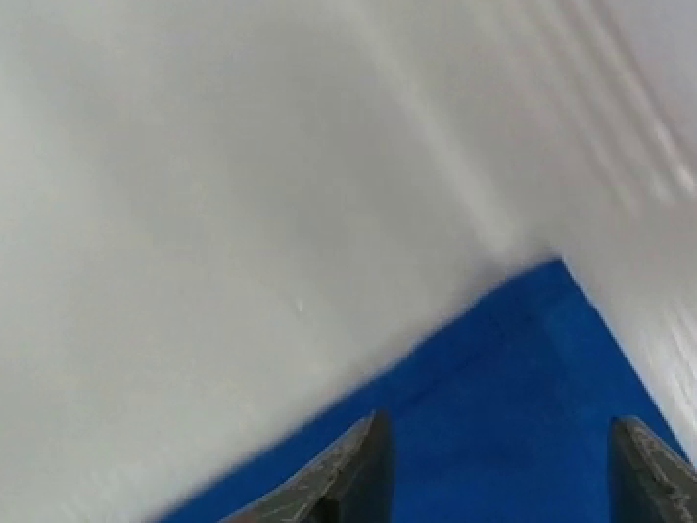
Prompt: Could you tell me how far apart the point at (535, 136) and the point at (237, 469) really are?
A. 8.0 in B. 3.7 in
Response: B

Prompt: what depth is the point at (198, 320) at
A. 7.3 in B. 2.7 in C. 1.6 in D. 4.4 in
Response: A

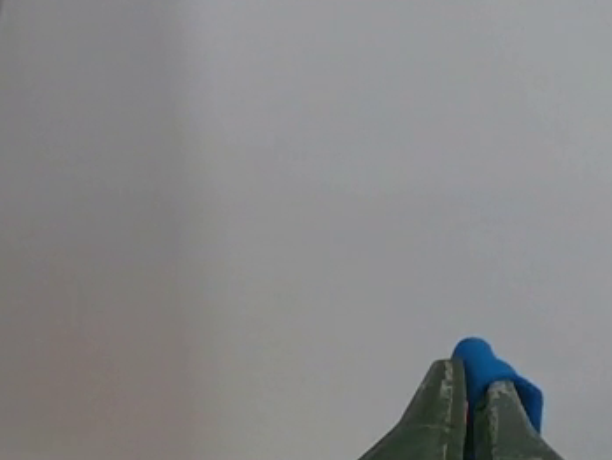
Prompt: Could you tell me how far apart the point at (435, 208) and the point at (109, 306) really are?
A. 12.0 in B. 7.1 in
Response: A

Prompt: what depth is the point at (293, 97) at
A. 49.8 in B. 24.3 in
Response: B

